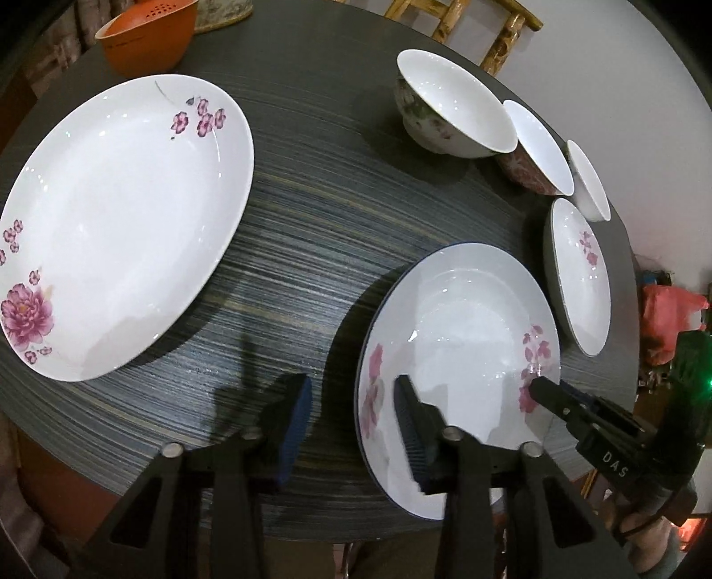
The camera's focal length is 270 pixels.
Between the surface at (x=400, y=121) and the surface at (x=511, y=409), what's closest to the camera? -> surface at (x=511, y=409)
Between the surface at (x=138, y=226) and the surface at (x=470, y=404), what's closest to the camera? -> surface at (x=138, y=226)
Between the surface at (x=357, y=87) and the surface at (x=282, y=223), what's closest to the camera? -> surface at (x=282, y=223)
